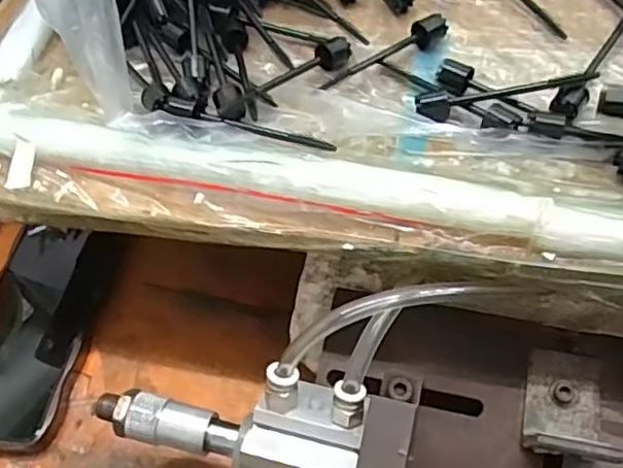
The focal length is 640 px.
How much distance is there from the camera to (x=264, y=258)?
42.3cm

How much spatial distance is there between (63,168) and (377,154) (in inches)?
6.19

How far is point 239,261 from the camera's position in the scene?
430 mm

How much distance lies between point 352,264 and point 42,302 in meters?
0.338

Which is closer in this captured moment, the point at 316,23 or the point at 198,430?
the point at 198,430

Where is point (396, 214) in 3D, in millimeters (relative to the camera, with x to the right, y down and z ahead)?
(38, -8, 280)

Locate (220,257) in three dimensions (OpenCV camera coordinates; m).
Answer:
(-0.062, 0.016, 0.433)

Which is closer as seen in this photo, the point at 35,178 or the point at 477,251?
the point at 477,251

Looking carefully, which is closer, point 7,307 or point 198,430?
point 198,430

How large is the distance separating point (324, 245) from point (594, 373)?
0.504 ft

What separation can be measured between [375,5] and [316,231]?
16.5 centimetres

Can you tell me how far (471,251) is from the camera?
273 mm

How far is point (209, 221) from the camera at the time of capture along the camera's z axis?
11.88 inches

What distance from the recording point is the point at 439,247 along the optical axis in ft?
0.907

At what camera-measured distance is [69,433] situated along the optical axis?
1.270 feet

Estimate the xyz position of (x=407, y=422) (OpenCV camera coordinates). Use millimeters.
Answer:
(39, 77, 263)

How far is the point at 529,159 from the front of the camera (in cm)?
29.9

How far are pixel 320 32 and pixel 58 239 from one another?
1.157ft

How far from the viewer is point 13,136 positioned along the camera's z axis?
0.327 meters

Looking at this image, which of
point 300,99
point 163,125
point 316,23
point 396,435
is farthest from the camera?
point 316,23

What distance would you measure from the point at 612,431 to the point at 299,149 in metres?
0.206

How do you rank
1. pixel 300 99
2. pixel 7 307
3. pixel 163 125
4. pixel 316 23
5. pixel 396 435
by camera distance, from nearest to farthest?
pixel 396 435 → pixel 163 125 → pixel 300 99 → pixel 316 23 → pixel 7 307

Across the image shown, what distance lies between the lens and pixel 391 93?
13.02 inches
